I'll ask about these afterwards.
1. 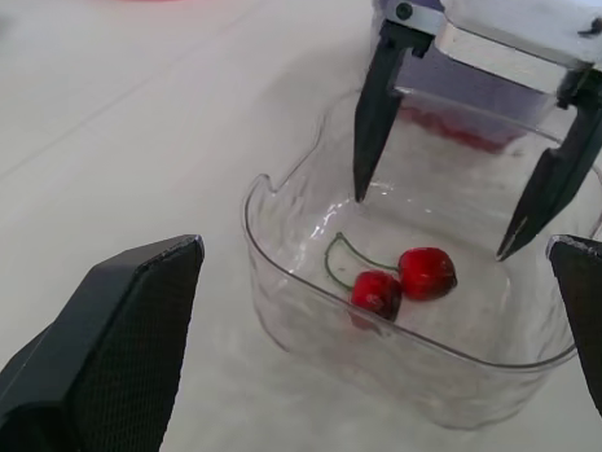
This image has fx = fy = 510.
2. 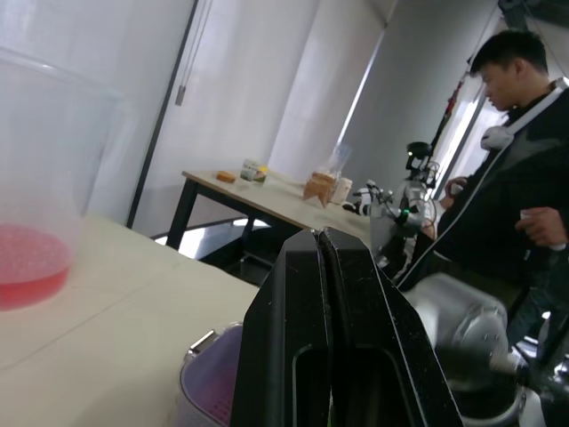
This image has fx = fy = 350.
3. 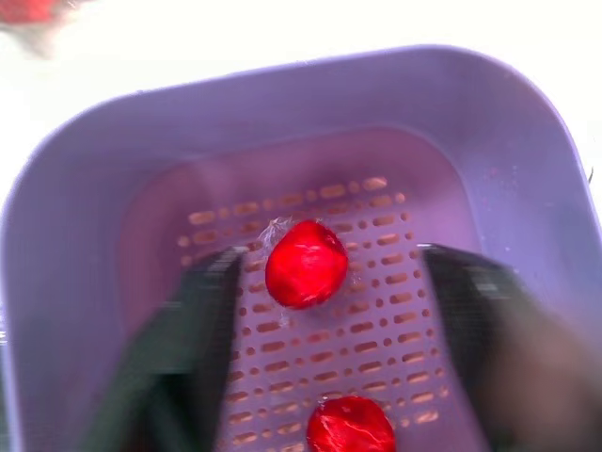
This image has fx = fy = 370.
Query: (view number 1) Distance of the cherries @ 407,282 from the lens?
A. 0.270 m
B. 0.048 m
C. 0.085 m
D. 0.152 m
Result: A. 0.270 m
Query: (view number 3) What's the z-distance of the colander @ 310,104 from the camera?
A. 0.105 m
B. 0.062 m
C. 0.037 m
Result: A. 0.105 m
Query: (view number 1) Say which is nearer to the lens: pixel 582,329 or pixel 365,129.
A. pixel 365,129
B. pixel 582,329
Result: B. pixel 582,329
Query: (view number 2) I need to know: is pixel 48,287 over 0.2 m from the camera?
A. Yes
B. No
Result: A. Yes
